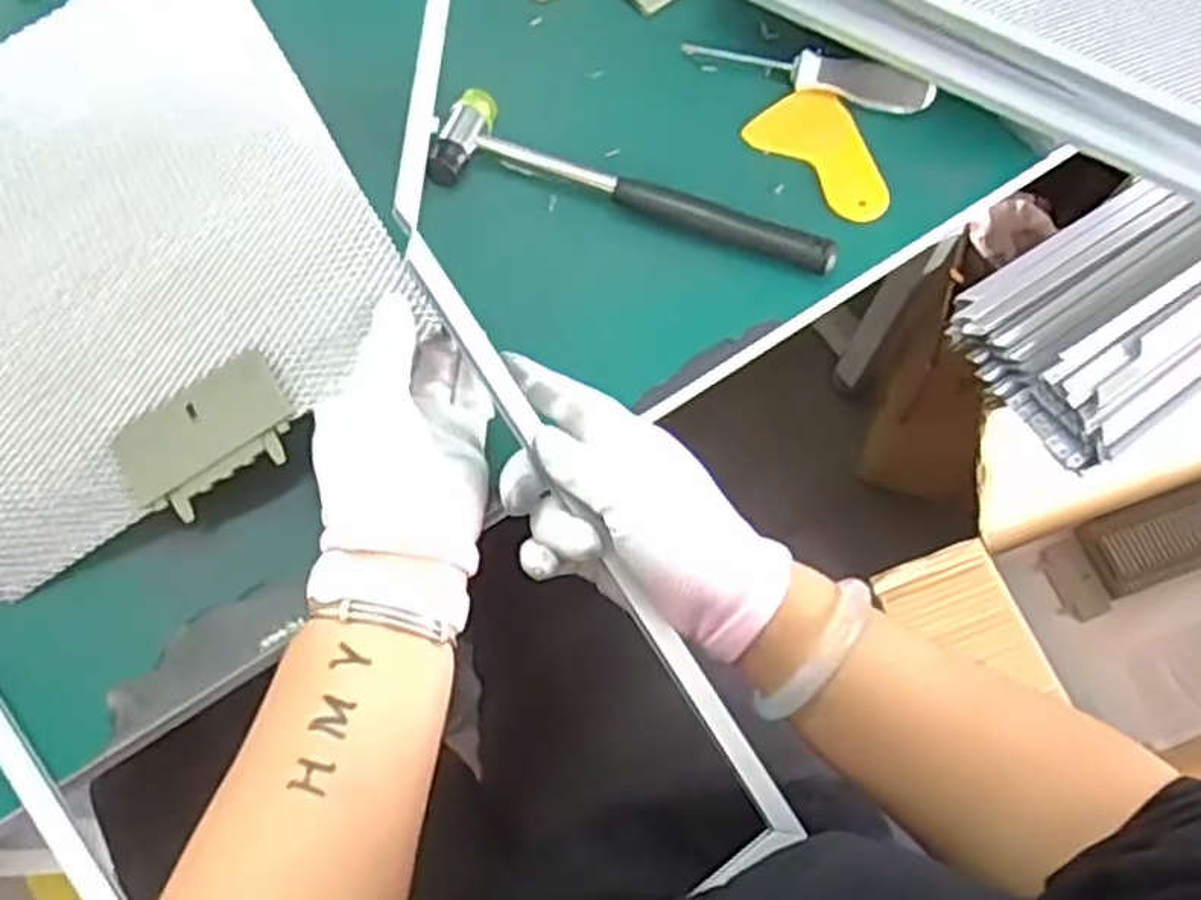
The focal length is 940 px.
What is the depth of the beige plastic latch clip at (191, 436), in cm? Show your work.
Edge pixels: (128, 491), (285, 393)
True size parallel to the image plane ≈ 9.0 cm
Size in the image = √((285 - 128)² + (491 - 393)²) = 185 px
Distance from the camera = focal length · true size / size in the image = 940 · 9.0 / 185 = 45.7 cm
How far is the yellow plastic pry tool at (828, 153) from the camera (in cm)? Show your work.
Edge pixels: (761, 111), (887, 210)
True size parallel to the image plane ≈ 10.0 cm
Size in the image = √((887 - 761)² + (210 - 111)²) = 160 px
Distance from the camera = focal length · true size / size in the image = 940 · 10.0 / 160 = 58.8 cm
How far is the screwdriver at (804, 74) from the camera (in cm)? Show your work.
Edge pixels: (684, 43), (929, 107)
True size parallel to the image plane ≈ 16.2 cm
Size in the image = √((929 - 684)² + (107 - 43)²) = 253 px
Distance from the camera = focal length · true size / size in the image = 940 · 16.2 / 253 = 60.2 cm
